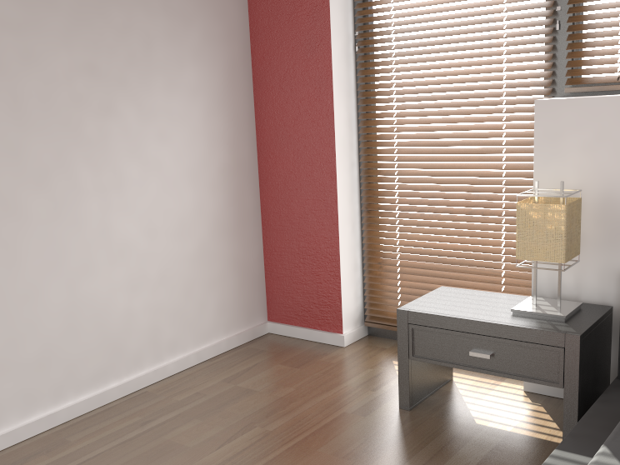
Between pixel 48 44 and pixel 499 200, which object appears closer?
pixel 48 44

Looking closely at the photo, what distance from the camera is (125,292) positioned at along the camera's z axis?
3252 mm

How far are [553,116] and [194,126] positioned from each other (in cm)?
161

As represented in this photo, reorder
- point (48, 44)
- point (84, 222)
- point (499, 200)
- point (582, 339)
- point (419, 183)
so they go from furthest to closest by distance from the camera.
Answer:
point (419, 183), point (499, 200), point (84, 222), point (48, 44), point (582, 339)

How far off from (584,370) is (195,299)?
1825 millimetres

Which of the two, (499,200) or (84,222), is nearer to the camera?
(84,222)

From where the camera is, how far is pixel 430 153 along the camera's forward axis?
11.6 feet

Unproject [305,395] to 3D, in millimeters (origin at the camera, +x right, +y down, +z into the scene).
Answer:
(-20, 709, 3195)

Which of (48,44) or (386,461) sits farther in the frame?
(48,44)

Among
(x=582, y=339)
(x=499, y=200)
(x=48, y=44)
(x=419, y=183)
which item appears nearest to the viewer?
(x=582, y=339)

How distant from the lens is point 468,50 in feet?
11.0

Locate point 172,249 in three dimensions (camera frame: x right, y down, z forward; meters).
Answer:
(-0.65, 0.08, 3.47)

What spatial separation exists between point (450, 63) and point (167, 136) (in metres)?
1.33

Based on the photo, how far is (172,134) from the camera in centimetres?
343

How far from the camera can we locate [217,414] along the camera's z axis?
3.03 meters

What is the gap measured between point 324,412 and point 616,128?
5.09 ft

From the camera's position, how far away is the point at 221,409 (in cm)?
308

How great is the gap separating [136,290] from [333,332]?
3.57 feet

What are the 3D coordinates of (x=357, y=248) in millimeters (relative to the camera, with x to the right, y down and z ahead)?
(248, 86, 3870)

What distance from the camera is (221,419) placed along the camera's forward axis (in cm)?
298

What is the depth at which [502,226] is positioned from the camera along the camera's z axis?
342cm

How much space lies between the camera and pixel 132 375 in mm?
3313

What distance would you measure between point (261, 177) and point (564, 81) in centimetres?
156
